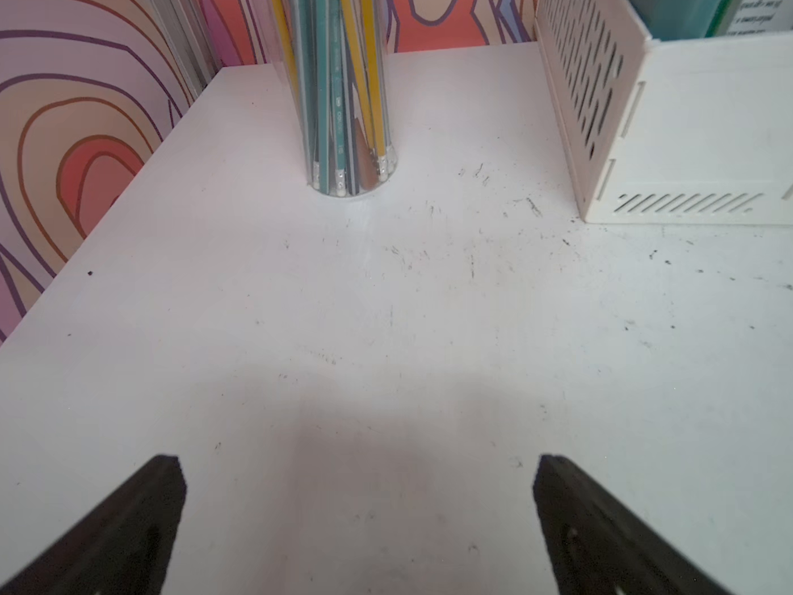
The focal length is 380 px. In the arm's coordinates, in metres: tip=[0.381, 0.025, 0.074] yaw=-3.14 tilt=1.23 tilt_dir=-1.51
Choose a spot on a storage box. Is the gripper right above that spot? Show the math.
Storage box: pixel (722, 130)
Going straight down, the gripper lands at: (380, 532)
Error right in the image ~ 0.159 m
Error up in the image ~ 0.123 m
Image right, in the arm's axes = (cos(yaw), sin(yaw)) = (cos(-3.14), sin(-3.14)) = (-1.000, -0.002)
Image up, in the arm's axes = (-sin(yaw), cos(yaw)) = (0.002, -1.000)
Move = error right * image right + error up * image up = 0.159 * (-1.000, -0.002) + 0.123 * (0.002, -1.000) = (-0.159, -0.123) m
New position = tip + move = (0.381, 0.025) + (-0.159, -0.123) = (0.222, -0.098) m
Length of the move = sqrt((-0.159)**2 + (-0.123)**2) = 0.201 m
Lined up (within 0.02 m)? 0.201 >= 0.02, so no
